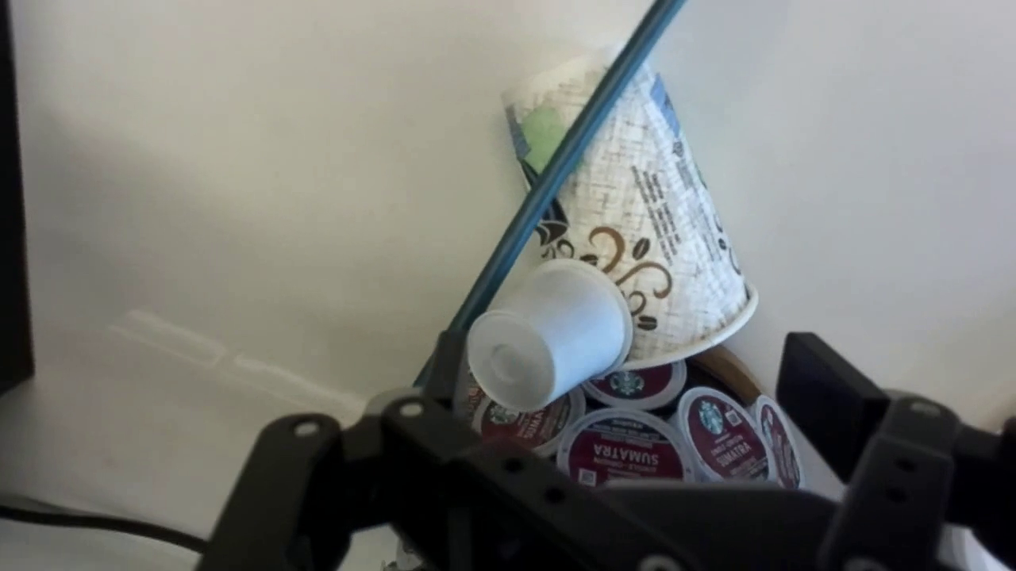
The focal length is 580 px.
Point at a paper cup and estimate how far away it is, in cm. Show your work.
Pixel: (552, 339)
Endpoints: (521, 286), (575, 386)
Apparent span = √((575 − 521)² + (386 − 286)²) = 114 px
True span ≈ 4.0 cm
Depth = focal length × true span / apparent span = 580 × 4.0 / 114 = 20.4 cm
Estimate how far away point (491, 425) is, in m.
0.25
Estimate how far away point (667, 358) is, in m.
0.22
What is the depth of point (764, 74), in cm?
24.7
